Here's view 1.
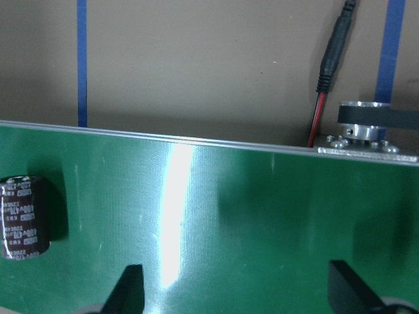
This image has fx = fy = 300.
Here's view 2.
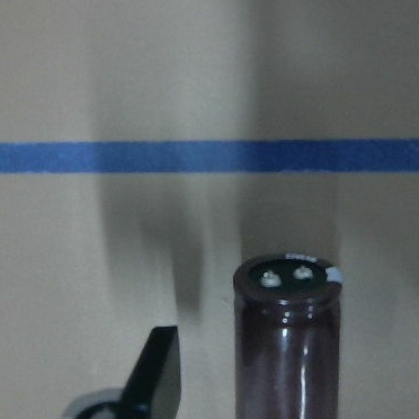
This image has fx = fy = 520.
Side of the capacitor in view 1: left.
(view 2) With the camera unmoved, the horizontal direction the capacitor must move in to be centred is left.
